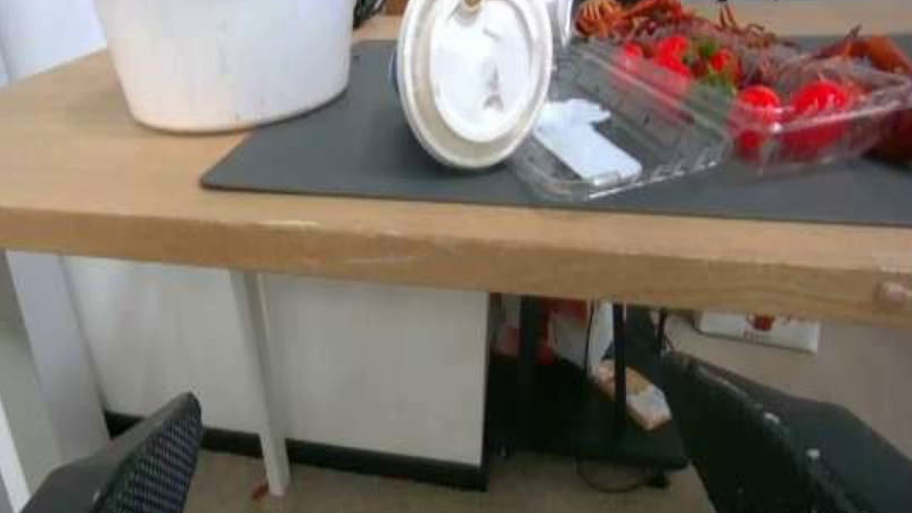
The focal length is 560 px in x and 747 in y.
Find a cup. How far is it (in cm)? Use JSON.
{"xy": [477, 52], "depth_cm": 29.8}
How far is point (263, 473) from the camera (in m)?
1.234
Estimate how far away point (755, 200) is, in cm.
27.8
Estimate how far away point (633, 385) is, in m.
1.256
